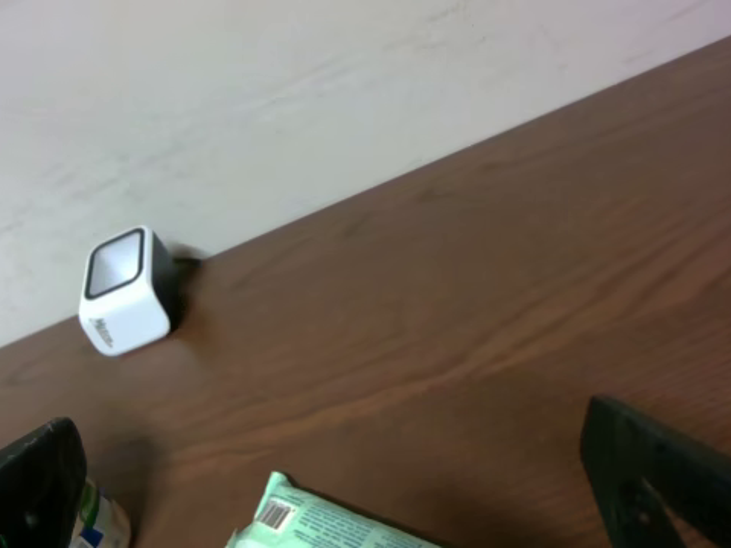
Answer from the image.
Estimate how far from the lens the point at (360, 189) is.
approx. 603 mm
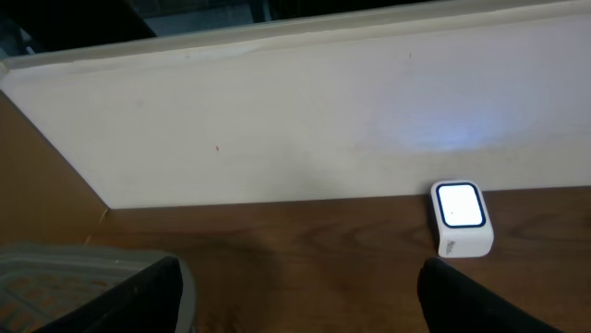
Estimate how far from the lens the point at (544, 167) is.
approx. 594 mm
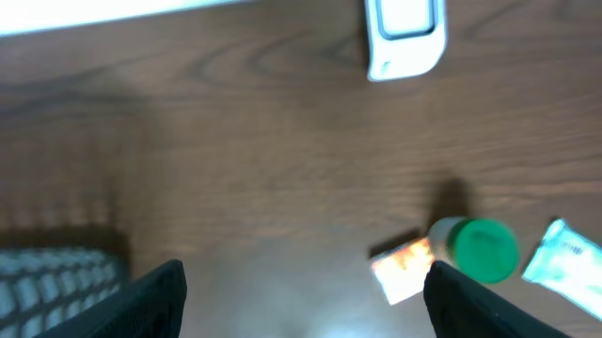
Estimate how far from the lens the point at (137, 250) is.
approx. 405 mm
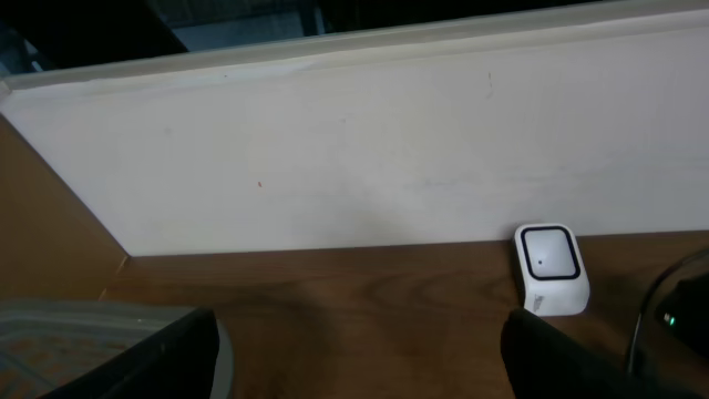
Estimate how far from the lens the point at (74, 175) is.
approx. 613 mm
